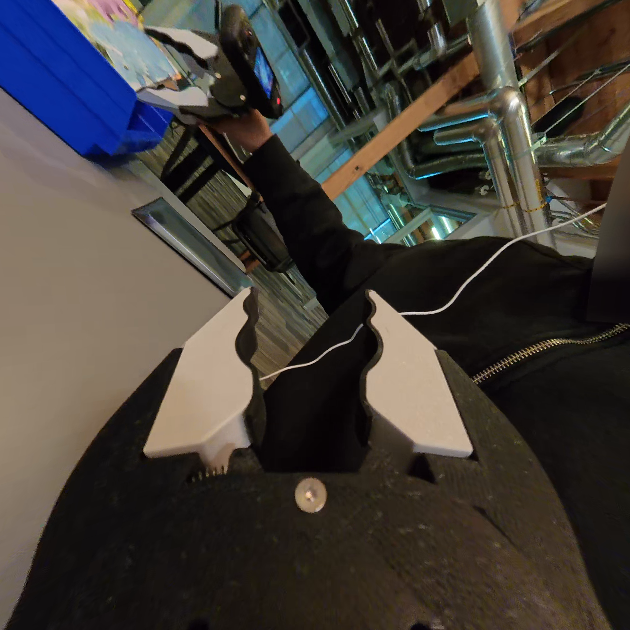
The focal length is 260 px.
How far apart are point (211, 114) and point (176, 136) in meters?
4.09

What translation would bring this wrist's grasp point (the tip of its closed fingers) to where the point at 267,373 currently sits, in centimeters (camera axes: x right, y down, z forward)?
(-33.9, 43.4, 175.2)

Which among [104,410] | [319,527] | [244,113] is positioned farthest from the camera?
[244,113]

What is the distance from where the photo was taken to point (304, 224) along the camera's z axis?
1.429 feet

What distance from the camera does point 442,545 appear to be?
44 millimetres

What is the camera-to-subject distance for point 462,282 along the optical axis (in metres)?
0.31

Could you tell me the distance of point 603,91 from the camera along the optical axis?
87.00 inches

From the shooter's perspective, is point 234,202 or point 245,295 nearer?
point 245,295

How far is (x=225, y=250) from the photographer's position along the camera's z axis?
542mm

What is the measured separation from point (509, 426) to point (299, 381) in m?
0.24

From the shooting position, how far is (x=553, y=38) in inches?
87.58

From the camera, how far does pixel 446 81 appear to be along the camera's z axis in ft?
7.82

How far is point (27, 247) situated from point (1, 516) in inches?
6.67

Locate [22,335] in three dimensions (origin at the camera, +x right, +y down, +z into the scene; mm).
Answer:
(-165, 12, 149)

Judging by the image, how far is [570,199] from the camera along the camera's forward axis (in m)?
2.46

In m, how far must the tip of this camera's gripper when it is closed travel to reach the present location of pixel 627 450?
0.22

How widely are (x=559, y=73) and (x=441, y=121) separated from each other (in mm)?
1048

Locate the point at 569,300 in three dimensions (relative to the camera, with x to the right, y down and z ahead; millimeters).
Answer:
(249, -15, 259)

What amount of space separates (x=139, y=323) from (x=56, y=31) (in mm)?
298

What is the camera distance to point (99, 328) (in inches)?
7.53

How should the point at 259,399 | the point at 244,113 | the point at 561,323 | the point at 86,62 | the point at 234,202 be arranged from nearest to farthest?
the point at 259,399 < the point at 561,323 < the point at 86,62 < the point at 244,113 < the point at 234,202

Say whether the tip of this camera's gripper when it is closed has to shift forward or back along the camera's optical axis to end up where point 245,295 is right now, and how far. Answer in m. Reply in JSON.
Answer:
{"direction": "back", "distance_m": 0.031}

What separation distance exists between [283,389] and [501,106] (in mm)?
2680

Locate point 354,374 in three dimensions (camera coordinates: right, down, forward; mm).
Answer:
(41, 61, 270)

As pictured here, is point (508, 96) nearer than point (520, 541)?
No

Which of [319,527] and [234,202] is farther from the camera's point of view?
[234,202]

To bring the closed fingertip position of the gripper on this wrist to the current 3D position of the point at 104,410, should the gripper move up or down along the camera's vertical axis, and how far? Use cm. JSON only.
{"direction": "down", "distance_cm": 7.2}
